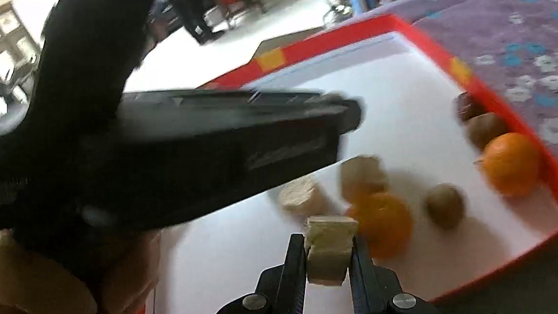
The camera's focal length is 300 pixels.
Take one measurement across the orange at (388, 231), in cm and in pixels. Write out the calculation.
Physical size ≈ 3.3 cm
Endpoints: (367, 195), (401, 252)
Size in the image = √((401 − 367)² + (252 − 195)²) = 66 px
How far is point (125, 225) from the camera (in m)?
0.053
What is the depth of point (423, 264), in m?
0.139
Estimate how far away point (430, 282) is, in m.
0.133
